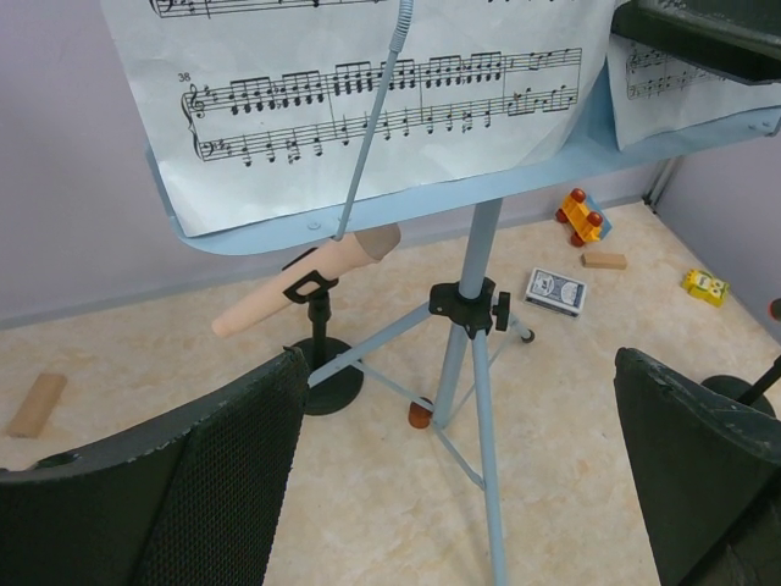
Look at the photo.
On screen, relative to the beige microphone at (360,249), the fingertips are lower.
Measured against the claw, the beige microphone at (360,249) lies left.
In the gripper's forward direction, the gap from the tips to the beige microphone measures 10.6 inches.
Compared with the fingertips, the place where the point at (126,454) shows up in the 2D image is lower.
